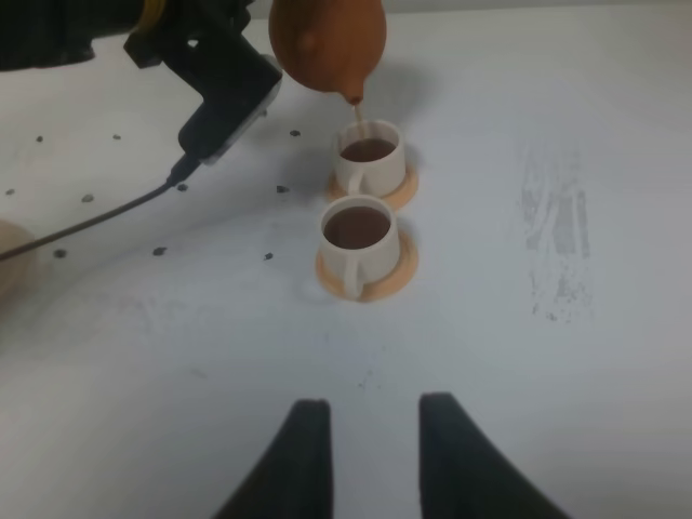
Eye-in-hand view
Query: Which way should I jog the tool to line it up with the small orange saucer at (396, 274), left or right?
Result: The answer is right.
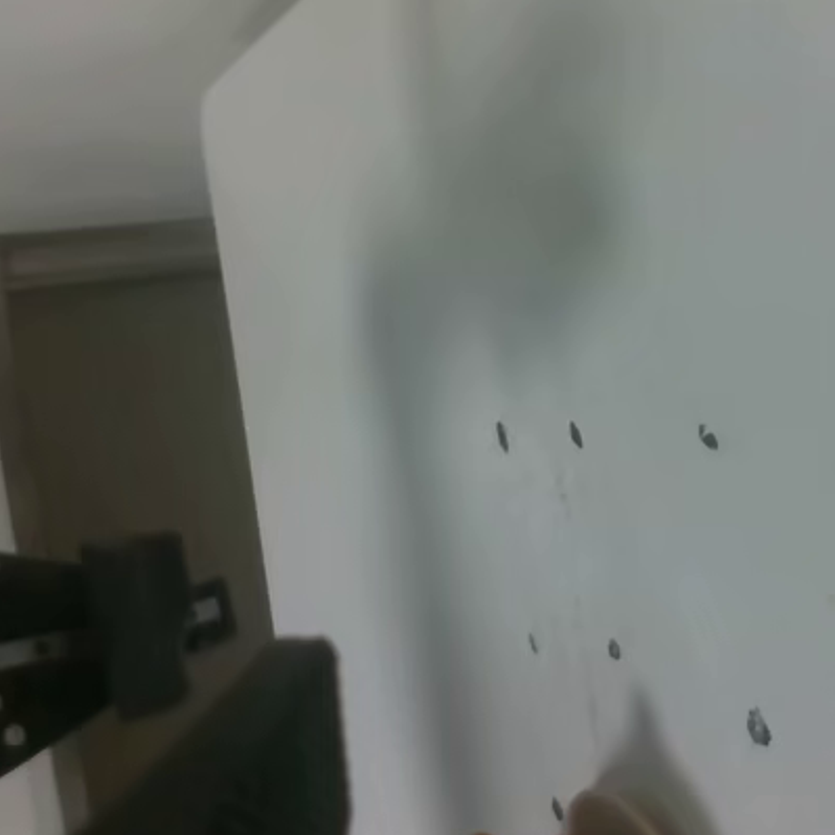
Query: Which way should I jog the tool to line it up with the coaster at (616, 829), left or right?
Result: The answer is right.
